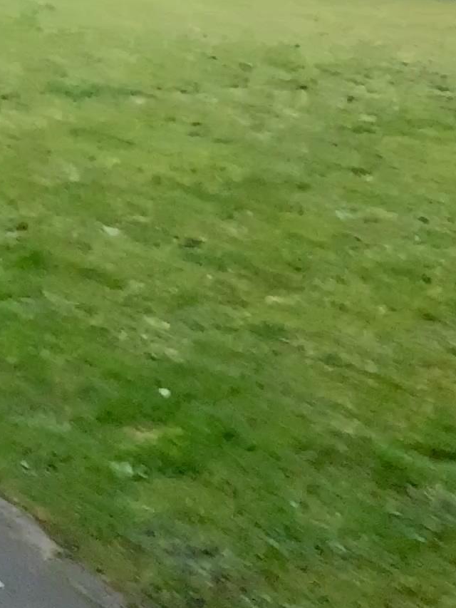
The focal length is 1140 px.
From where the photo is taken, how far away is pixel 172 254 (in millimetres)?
4335

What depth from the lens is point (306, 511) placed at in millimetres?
2768

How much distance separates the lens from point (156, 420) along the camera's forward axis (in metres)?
3.17

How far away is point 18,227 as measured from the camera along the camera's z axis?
461 centimetres

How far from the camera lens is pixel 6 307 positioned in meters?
3.85

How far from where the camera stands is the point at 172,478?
289 centimetres

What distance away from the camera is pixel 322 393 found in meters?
3.32

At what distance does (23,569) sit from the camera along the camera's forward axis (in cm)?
254
